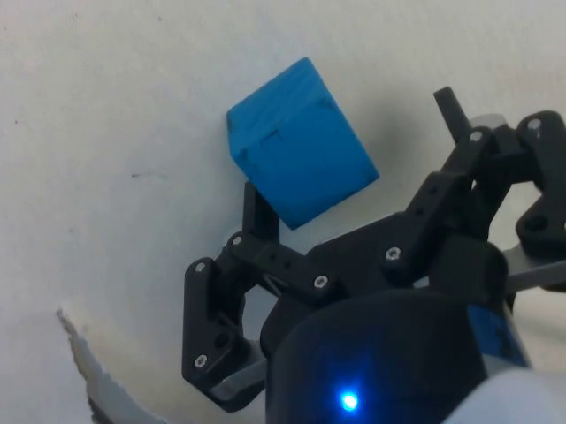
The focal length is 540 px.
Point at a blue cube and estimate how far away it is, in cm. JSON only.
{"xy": [295, 146], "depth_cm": 22.5}
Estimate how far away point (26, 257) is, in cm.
29.7
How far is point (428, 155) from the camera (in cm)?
29.6
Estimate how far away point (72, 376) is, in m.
0.352
